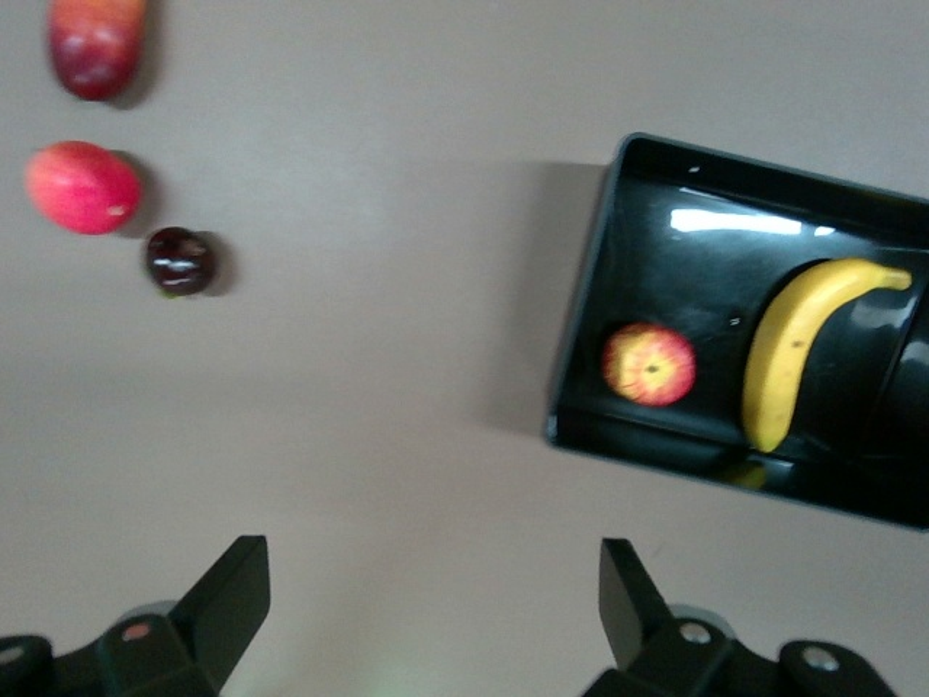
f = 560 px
[request] On screen, relative to the small dark purple fruit at (179, 254), is the small red apple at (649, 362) up or down?
A) up
B) down
[reply] B
[request] Vertically in the image, from the small red apple to the tray at (701, 231): up or down?
A) up
B) down
[reply] A
[request] If the gripper fingers can only open to 3 centimetres, is the small red apple narrow enough to fit between them?
A) No
B) Yes
[reply] A
[request] For a robot that picked up the small dark purple fruit at (179, 254), which way would it carry it to reach the tray at (701, 231), left or right in the frame?
A) right
B) left
[reply] A
